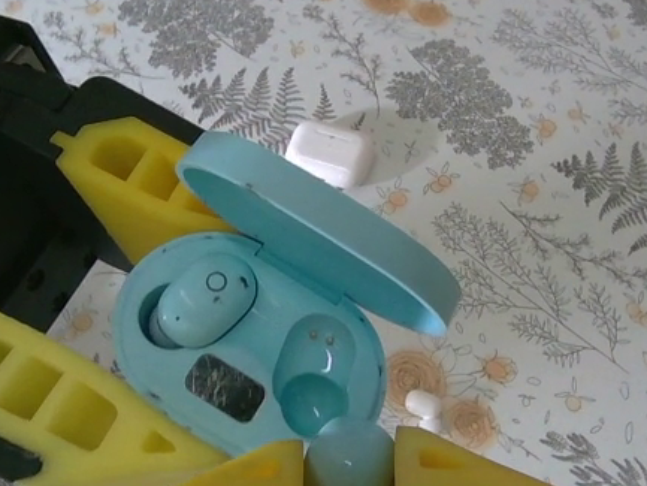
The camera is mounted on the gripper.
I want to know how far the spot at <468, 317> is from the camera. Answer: roughly 37.3 cm
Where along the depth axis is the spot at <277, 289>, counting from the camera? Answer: roughly 12.6 cm
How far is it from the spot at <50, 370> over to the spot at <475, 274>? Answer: roughly 31.2 cm
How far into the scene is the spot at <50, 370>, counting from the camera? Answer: roughly 11.4 cm
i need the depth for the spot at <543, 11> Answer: roughly 48.9 cm
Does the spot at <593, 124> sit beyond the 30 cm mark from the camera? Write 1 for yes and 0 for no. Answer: 1
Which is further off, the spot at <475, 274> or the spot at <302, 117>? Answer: the spot at <302, 117>
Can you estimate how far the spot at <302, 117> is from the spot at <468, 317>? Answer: roughly 19.4 cm
